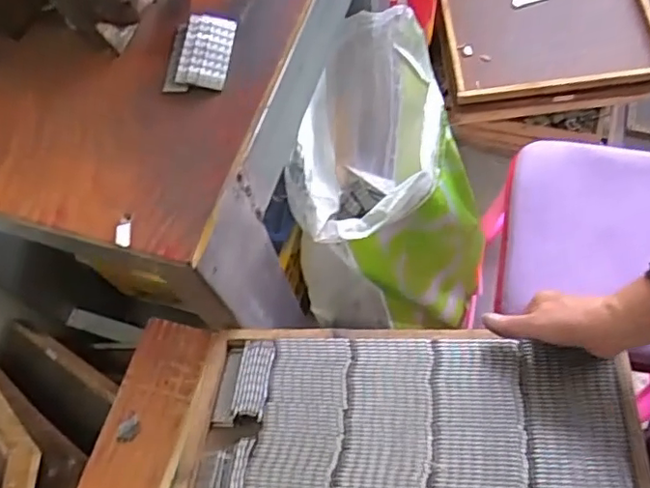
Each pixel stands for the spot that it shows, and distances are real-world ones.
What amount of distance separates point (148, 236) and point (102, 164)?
0.075 meters

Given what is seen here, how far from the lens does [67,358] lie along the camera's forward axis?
88.4 cm

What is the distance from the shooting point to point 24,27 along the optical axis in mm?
595

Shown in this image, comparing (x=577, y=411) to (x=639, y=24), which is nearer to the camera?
(x=577, y=411)

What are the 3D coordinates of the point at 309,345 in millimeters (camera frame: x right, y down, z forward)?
(-15, 102, 592)

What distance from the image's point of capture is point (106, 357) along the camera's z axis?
108.5 cm

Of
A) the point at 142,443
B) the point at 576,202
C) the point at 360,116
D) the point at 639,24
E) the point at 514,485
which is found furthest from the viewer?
the point at 639,24

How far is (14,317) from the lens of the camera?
3.291ft

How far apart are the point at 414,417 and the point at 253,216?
243mm

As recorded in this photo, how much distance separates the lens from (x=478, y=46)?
47.55 inches

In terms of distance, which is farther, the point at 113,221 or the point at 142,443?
the point at 142,443

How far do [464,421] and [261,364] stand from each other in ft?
0.669

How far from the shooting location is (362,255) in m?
0.812

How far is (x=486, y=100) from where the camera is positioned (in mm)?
1174

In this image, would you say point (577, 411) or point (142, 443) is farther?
point (142, 443)

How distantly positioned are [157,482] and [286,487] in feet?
0.600

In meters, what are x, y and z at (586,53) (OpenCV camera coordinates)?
(0.560, -0.407, 1.226)

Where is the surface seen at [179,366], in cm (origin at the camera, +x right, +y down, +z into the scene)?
(-16.3, 13.7, 66.9)

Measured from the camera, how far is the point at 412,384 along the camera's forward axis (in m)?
0.548

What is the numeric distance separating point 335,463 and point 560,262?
0.405 metres

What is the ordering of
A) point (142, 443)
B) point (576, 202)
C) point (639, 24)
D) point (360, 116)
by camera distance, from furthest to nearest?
point (639, 24) > point (360, 116) > point (576, 202) > point (142, 443)

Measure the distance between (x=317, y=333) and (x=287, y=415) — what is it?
88 mm

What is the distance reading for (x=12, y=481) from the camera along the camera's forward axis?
2.010 feet
